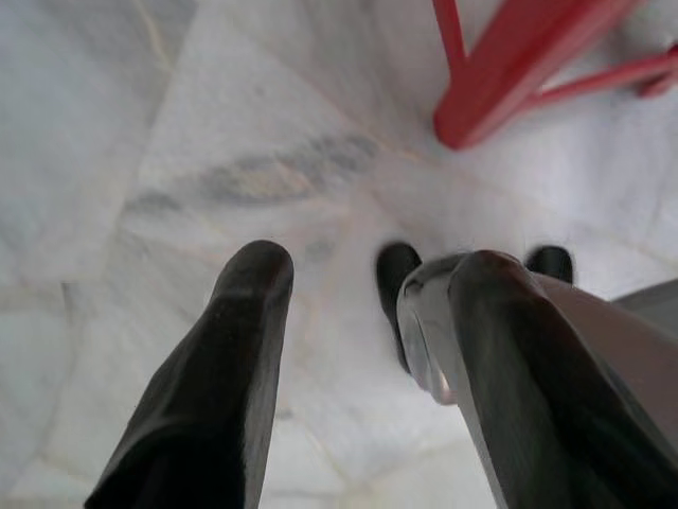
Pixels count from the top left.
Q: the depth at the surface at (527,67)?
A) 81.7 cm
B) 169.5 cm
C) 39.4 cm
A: C
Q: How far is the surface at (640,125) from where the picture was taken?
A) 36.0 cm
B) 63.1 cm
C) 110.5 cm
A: B
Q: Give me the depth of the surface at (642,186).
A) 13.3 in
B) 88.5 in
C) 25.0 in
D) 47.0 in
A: C
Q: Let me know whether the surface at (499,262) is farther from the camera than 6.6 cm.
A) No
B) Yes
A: B
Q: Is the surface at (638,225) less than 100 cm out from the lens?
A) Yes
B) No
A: A
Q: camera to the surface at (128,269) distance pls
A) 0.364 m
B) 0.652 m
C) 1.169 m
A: B
